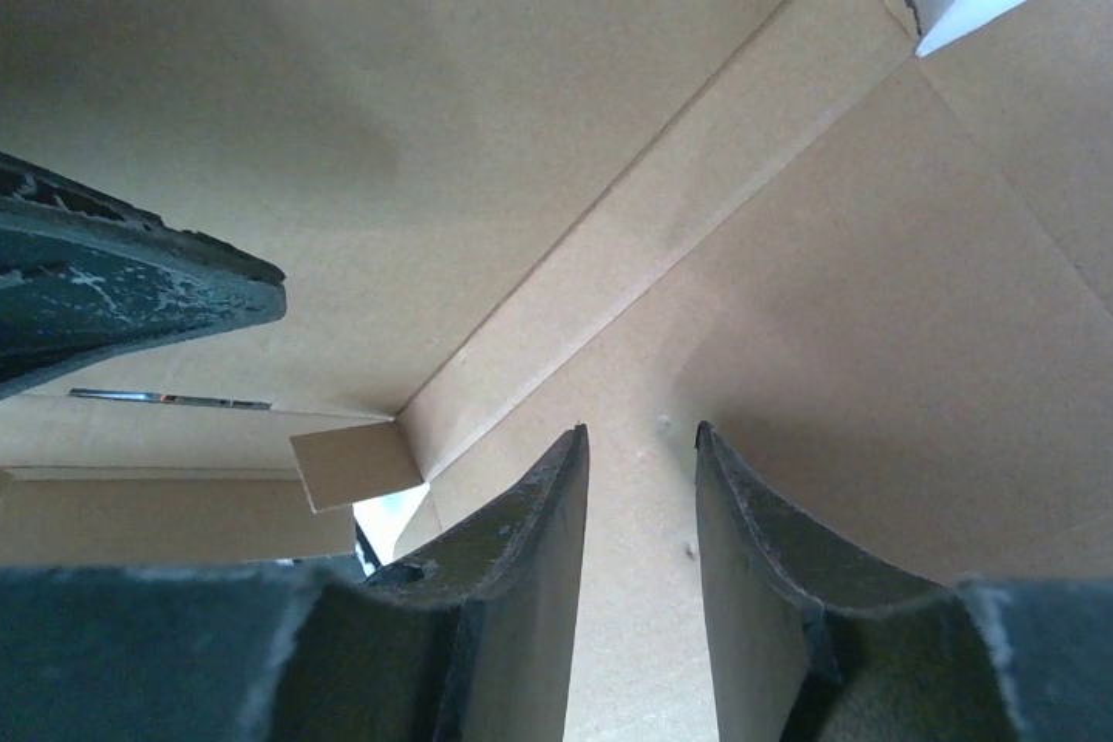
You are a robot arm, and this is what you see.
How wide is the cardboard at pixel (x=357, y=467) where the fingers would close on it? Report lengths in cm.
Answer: About 3.4cm across.
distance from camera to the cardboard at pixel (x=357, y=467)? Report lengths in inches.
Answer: 8.6in.
